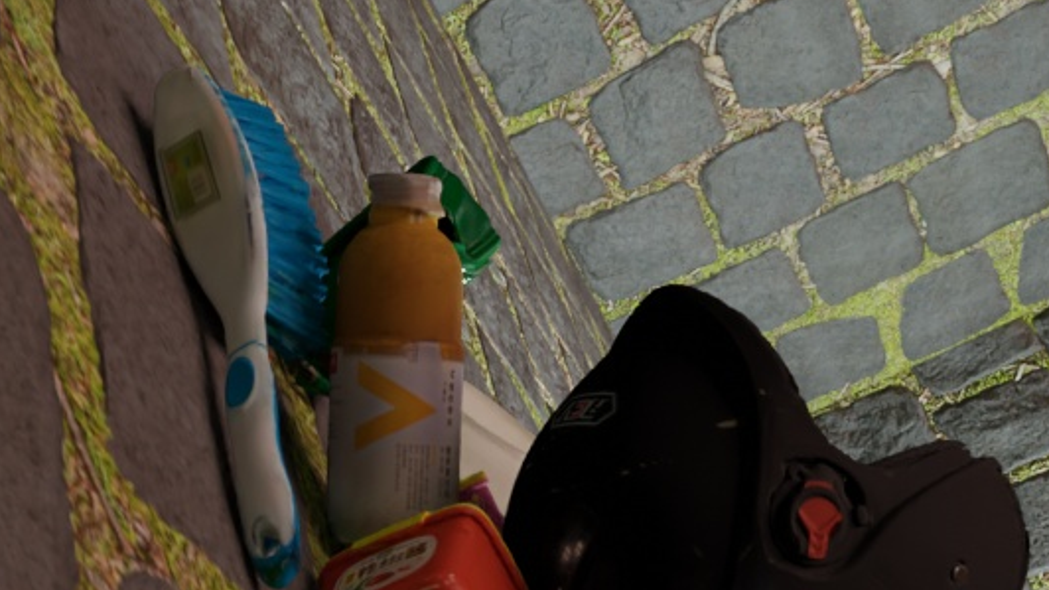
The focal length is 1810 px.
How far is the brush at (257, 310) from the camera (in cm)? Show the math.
Edges: (181, 69), (297, 577)
Real size across the view ~ 25.2 cm
Size in the image = sqrt((297 - 181)**2 + (577 - 69)**2) = 521 px
Distance = focal length * real size / size in the image = 1810 * 25.2 / 521 = 87.5 cm
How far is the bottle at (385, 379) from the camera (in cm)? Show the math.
Edges: (401, 173), (387, 529)
Real size across the view ~ 18.0 cm
Size in the image = sqrt((401 - 387)**2 + (529 - 173)**2) = 356 px
Distance = focal length * real size / size in the image = 1810 * 18.0 / 356 = 91.5 cm
